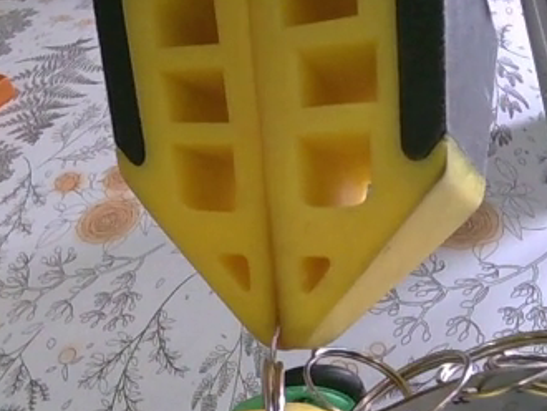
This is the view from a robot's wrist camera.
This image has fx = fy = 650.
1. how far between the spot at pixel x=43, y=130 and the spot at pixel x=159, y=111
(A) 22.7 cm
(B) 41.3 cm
B
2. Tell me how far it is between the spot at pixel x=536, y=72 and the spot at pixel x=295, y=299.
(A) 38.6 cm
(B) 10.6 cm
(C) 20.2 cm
A
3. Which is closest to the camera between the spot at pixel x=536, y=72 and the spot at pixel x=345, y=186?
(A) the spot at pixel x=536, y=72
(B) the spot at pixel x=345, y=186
B
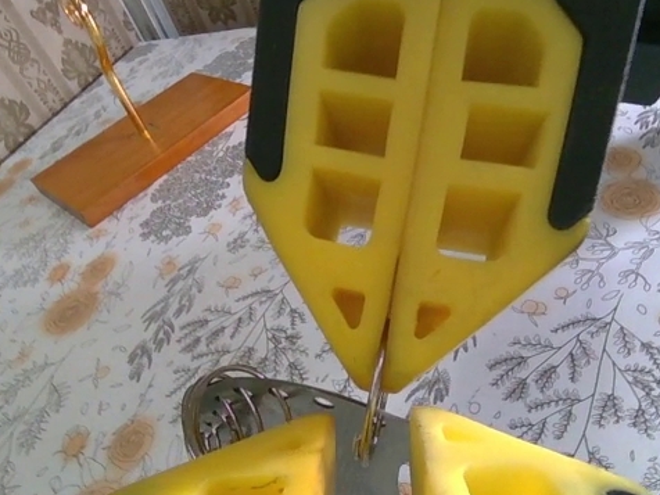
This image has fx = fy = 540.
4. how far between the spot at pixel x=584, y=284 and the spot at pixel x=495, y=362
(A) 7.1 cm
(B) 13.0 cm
A
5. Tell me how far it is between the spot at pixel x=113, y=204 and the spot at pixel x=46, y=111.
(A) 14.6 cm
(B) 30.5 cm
B
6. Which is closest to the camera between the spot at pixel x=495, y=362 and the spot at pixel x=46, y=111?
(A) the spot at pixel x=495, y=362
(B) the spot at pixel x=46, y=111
A
